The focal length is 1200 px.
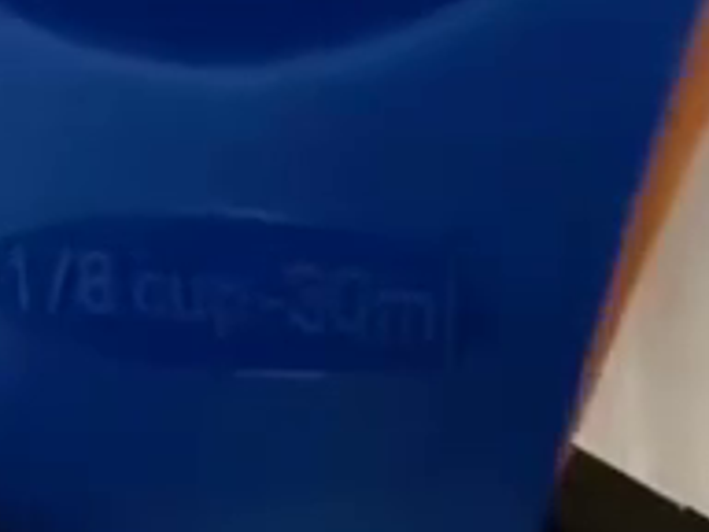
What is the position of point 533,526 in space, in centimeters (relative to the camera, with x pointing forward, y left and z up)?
(7.4, -1.0, -1.5)

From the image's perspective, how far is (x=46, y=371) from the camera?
0.07 m

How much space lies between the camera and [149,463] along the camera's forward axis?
0.07 meters

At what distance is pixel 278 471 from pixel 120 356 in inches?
0.47

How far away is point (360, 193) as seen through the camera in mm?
61

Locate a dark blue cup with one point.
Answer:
(256, 101)

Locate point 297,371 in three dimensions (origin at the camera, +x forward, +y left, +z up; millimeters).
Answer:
(67, 3, -6)

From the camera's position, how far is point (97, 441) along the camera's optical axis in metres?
0.07

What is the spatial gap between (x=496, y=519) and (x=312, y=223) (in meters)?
0.02

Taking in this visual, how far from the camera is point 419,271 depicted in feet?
0.21

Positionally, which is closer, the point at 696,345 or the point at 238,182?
the point at 238,182

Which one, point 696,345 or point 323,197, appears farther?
point 696,345

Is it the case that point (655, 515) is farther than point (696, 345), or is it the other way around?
point (696, 345)

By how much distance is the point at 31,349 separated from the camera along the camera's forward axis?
2.62 inches

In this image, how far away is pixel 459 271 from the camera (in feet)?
0.21

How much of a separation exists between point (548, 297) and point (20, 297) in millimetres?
28

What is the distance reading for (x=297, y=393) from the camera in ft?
0.22

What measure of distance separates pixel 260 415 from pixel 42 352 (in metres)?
0.01
